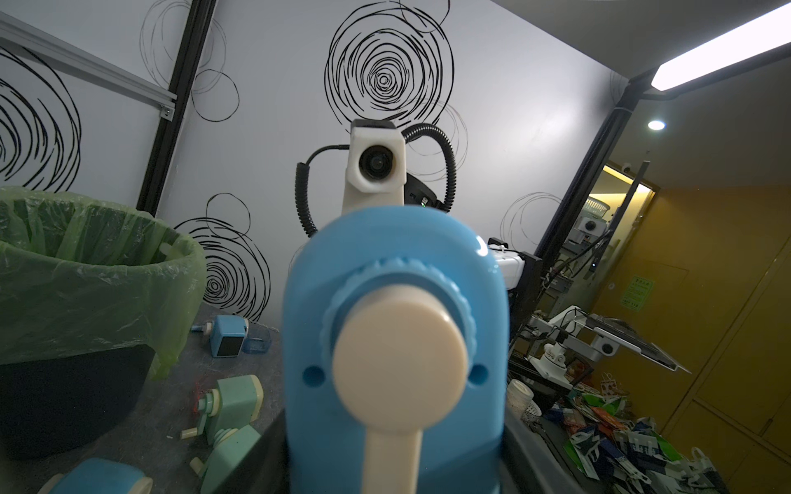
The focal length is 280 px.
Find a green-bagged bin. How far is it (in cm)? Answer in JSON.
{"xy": [103, 275], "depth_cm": 27.7}
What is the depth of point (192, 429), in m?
0.411
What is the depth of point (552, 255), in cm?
74.7
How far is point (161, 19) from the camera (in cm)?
59.0
